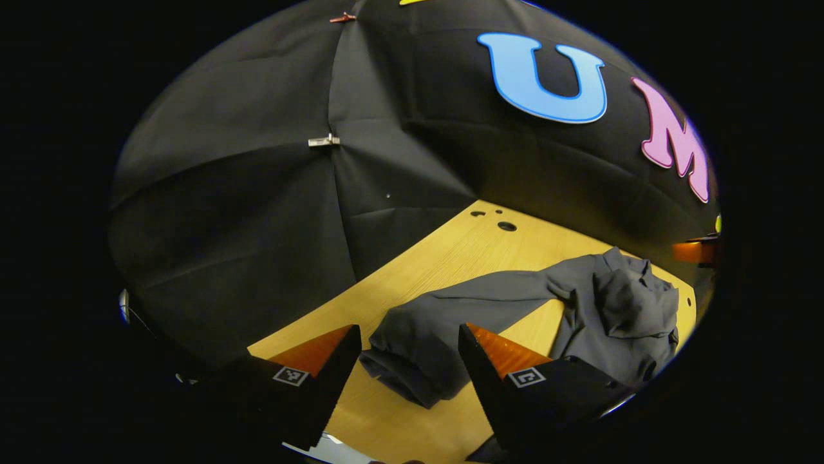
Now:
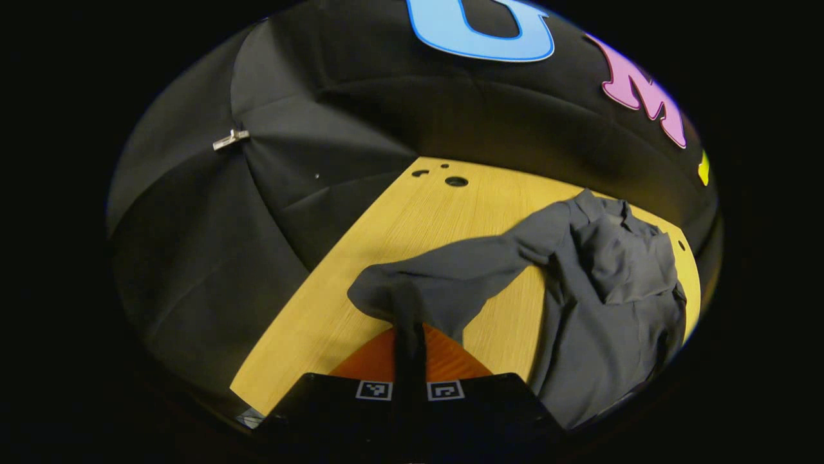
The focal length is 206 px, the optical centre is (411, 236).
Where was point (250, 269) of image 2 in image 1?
[301, 258]
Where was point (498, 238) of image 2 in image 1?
[533, 273]
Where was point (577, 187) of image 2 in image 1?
[608, 245]
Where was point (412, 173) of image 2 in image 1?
[470, 212]
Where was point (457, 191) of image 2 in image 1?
[506, 234]
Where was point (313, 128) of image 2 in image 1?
[396, 154]
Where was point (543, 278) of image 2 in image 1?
[562, 308]
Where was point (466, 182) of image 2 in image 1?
[515, 228]
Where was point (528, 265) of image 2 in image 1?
[552, 298]
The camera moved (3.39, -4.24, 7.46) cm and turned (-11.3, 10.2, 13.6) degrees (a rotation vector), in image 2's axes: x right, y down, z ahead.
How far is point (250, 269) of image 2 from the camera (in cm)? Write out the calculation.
In image 1: (301, 258)
Lens distortion: too large to triangulate
Depth ≈ 44.6 cm
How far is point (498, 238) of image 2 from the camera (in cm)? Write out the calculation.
In image 1: (533, 273)
Lens distortion: too large to triangulate
Depth ≈ 29.4 cm
